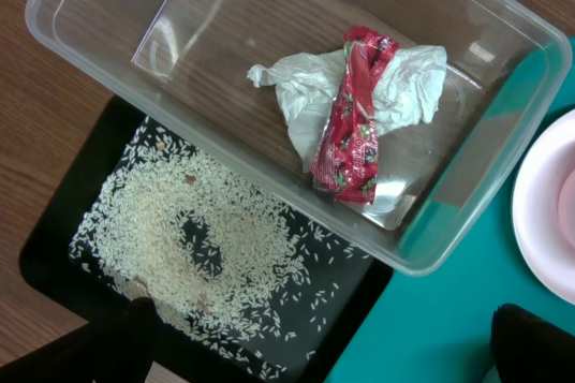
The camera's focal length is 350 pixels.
To center the white napkin at [306, 75] on the gripper's axis, what sideways and vertical motion is required? Use a full sentence.
Before approaching the white napkin at [306, 75], the arm must first move 0.6in to the left and 1.5in up.

The black tray at [55, 275] is on the left or the right of the end effector? Use a full sentence.
Compared with the jaws, the black tray at [55, 275] is off to the left.

What's the distance from my viewpoint to the black tray at [55, 275]? Use a full sentence.
The distance between the lens and the black tray at [55, 275] is 12.1in.

